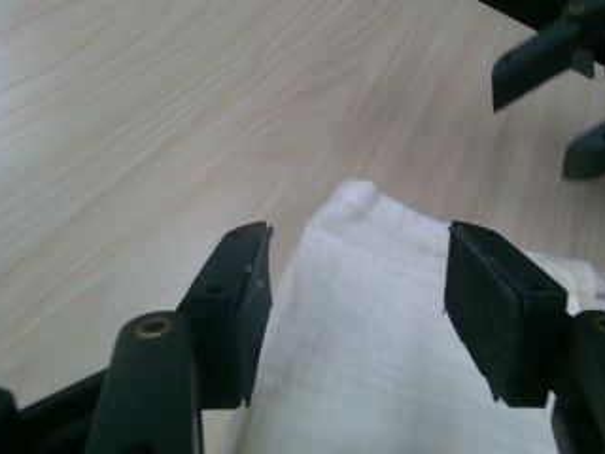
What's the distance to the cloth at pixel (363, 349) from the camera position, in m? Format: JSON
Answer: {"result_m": 0.174}
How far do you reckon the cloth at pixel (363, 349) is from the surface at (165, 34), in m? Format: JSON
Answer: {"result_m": 0.220}
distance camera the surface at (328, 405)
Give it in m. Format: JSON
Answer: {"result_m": 0.158}
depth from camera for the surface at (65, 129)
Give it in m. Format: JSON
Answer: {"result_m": 0.204}
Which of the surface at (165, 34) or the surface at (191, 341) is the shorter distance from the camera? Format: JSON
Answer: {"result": "surface at (191, 341)"}
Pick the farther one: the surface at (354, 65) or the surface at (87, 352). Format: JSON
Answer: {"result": "surface at (354, 65)"}
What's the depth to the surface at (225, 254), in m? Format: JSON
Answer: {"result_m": 0.088}
